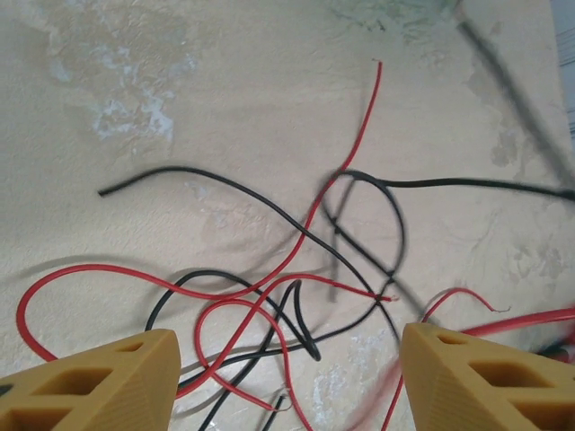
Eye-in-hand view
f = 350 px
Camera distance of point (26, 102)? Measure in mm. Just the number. 169
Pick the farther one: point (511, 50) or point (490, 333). point (511, 50)
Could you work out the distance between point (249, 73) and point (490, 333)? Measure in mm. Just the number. 350
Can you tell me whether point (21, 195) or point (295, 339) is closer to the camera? point (21, 195)
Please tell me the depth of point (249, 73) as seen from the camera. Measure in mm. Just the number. 233
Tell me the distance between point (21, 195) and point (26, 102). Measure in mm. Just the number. 45
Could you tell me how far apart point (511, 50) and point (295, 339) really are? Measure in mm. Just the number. 435
